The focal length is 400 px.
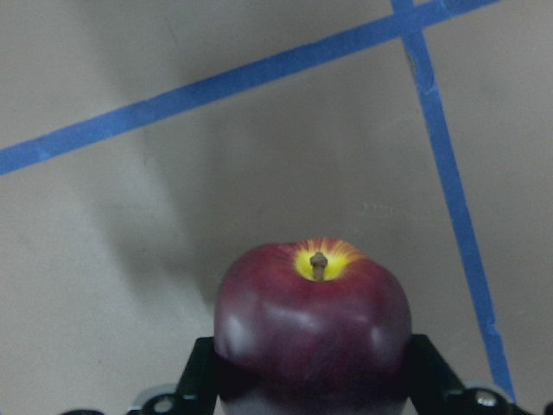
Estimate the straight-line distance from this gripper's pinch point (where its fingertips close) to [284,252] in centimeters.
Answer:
4.1

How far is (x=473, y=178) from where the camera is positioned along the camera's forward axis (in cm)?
19.5

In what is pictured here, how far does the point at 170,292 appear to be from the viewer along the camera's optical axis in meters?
0.186

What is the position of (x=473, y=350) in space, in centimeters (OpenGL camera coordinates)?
(10.2, -7.4, -20.9)

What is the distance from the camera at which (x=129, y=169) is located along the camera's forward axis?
175 mm

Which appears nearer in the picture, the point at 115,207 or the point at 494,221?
the point at 115,207

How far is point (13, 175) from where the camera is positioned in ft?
0.558

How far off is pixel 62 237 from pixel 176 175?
0.186 feet

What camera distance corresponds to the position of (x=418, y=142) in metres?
0.189

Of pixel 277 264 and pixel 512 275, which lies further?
pixel 512 275

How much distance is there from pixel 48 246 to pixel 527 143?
229 mm

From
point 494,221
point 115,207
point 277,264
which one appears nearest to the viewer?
point 277,264

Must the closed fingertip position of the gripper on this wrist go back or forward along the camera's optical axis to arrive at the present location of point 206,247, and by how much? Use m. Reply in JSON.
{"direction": "forward", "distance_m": 0.024}

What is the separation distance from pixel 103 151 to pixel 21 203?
42mm

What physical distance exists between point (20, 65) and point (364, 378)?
0.179 metres

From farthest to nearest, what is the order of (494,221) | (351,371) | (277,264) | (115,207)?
(494,221) → (115,207) → (277,264) → (351,371)

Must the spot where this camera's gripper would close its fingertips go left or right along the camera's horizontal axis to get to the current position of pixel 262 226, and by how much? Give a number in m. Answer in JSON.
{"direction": "left", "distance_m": 0.020}

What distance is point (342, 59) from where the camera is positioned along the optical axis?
180 millimetres

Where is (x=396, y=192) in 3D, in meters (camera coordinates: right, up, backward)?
(0.056, 0.008, -0.192)

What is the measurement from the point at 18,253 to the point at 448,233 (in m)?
0.199

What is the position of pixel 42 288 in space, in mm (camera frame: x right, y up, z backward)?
(-105, -35, -178)

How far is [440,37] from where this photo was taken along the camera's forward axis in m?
0.183

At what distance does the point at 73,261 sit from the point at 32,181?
0.127ft

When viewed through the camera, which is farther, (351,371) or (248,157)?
(248,157)

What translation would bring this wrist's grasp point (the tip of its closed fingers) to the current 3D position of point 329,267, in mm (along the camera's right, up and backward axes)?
(8, 34, -1)

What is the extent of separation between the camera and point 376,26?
17.9 centimetres

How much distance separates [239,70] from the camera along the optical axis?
6.90 inches
